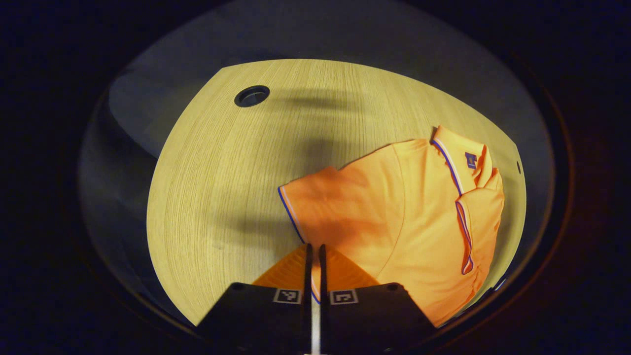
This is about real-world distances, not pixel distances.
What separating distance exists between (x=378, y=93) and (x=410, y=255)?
267 millimetres

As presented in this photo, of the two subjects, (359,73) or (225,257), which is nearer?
(225,257)

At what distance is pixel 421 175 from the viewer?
17.2 cm

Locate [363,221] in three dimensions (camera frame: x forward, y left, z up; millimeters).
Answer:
(158, -51, -48)

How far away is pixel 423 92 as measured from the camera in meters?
0.209

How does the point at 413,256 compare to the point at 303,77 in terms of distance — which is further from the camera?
the point at 303,77

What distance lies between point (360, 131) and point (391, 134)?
44 millimetres

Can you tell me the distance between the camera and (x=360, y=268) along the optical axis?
0.318 feet

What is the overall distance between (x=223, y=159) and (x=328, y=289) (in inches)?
7.43

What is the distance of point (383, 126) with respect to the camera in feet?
0.608

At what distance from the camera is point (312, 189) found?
0.552ft

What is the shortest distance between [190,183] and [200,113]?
0.467 feet

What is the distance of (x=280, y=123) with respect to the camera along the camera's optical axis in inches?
7.34

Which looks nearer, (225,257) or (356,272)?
(356,272)

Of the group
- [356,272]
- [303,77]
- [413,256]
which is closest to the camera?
[356,272]

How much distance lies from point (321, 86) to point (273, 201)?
0.205 metres

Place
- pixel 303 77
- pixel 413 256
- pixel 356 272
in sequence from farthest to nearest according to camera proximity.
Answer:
1. pixel 303 77
2. pixel 413 256
3. pixel 356 272

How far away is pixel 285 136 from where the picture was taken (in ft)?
0.598

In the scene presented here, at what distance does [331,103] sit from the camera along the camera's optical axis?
0.196 m

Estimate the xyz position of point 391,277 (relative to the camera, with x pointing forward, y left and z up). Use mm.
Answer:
(140, -91, -131)

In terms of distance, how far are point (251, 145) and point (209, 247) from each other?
0.155 m

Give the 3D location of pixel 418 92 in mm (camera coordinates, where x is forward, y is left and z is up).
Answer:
(208, -198, 194)

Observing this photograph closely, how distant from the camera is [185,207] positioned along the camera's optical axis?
15.5 cm
